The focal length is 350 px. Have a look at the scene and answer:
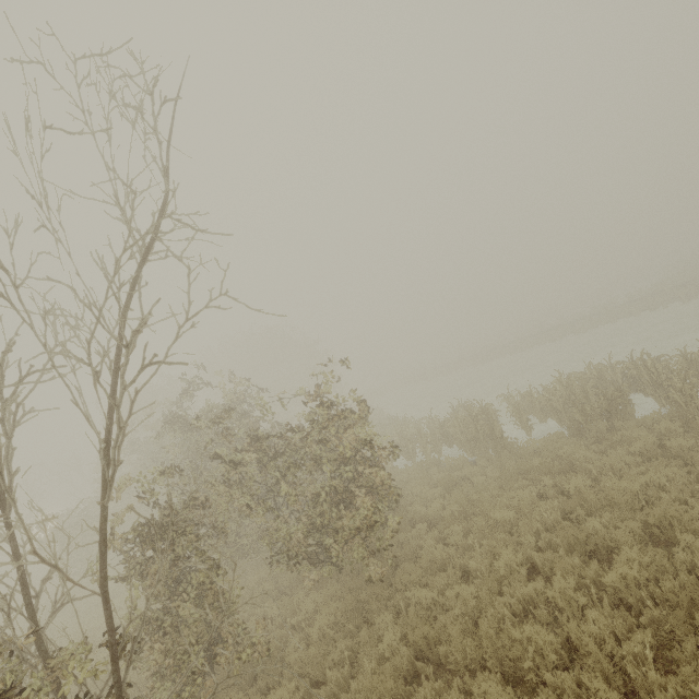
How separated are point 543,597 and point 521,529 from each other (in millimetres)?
1631

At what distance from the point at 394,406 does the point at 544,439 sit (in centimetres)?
2947

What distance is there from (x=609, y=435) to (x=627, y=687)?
6.87m

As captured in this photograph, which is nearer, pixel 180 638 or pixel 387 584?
pixel 180 638

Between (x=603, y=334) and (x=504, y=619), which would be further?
(x=603, y=334)

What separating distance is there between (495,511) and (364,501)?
3.59 meters

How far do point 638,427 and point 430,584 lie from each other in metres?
8.00

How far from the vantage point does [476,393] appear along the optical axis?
97.6ft

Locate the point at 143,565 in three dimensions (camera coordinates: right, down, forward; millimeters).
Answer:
(-3670, 3845, 6230)

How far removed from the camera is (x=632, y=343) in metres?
24.0

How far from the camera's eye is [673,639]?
4.69 m

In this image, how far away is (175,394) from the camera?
33656 millimetres

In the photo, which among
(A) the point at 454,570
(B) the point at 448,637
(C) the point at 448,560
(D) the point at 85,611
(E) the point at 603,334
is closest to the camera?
(B) the point at 448,637

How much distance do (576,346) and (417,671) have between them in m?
32.7

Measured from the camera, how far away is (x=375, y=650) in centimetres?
629

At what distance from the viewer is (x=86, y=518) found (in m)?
19.8

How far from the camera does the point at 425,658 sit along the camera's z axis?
6.01 metres

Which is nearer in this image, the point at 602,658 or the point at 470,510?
the point at 602,658

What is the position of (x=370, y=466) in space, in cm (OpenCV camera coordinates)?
(53, 291, 865)

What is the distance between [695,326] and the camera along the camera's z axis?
21609 millimetres

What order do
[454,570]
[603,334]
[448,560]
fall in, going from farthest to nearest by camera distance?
[603,334] > [448,560] > [454,570]

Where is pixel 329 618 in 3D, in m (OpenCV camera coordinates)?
(-0.42, 5.59, 7.25)
